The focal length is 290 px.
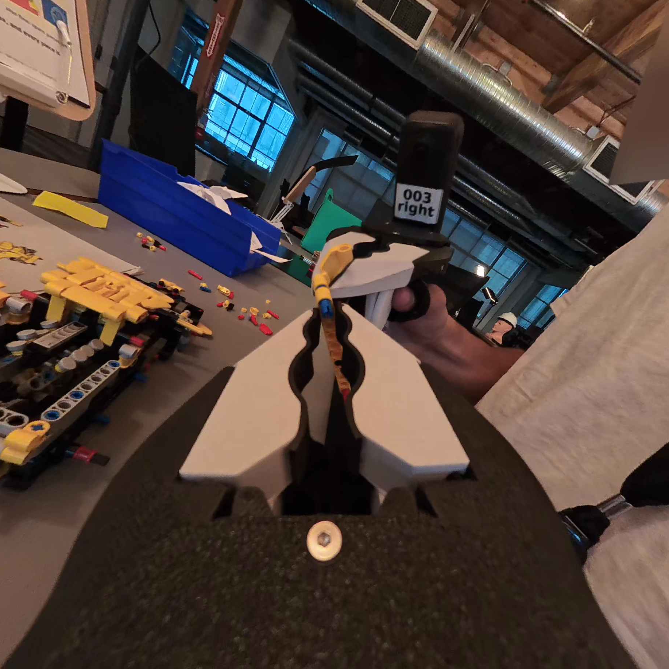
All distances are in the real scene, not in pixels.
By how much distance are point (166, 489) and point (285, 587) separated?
3.2cm

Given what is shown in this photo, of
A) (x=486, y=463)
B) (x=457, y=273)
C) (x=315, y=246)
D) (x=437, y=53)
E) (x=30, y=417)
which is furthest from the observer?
(x=437, y=53)

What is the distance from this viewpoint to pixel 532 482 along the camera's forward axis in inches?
2.49

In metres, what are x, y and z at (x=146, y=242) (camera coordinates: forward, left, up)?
(0.472, 0.303, 0.148)

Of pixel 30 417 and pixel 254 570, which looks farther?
pixel 30 417

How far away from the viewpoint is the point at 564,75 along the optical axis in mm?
3190

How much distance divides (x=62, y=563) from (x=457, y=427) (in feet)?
0.574

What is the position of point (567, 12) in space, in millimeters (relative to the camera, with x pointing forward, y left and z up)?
(2651, -2075, 2862)

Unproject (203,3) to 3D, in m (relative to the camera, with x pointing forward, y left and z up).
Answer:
(4.461, 1.979, 5.012)

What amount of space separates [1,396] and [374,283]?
20.5 centimetres

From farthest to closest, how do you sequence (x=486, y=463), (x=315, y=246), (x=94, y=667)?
1. (x=315, y=246)
2. (x=486, y=463)
3. (x=94, y=667)

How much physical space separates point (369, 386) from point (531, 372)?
0.910 ft

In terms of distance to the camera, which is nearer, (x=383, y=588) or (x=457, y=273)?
(x=383, y=588)

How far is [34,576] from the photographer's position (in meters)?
0.119

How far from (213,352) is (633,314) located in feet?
1.249

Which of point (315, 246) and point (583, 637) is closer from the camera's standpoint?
point (583, 637)

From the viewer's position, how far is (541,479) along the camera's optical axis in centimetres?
22.3

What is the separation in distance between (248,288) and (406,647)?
555 millimetres

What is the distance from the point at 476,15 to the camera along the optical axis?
9.051 ft

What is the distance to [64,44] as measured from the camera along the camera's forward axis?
364mm

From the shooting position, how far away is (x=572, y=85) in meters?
2.917

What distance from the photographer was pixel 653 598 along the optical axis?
14.4cm

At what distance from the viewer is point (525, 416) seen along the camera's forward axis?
0.848 ft
